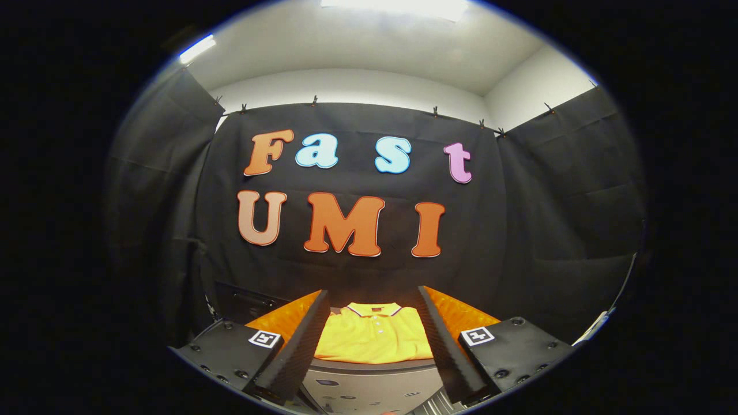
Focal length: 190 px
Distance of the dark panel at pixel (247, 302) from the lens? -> Approximately 49.1 cm.
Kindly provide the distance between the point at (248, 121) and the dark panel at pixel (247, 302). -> Approximately 125.1 cm.
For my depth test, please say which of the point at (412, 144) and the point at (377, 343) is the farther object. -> The point at (412, 144).
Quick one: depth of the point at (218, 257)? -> Approximately 81.7 cm.
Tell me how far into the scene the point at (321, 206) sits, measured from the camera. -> Approximately 87.9 cm.
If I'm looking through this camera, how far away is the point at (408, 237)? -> Approximately 90.3 cm.
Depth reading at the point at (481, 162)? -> Approximately 105.6 cm.
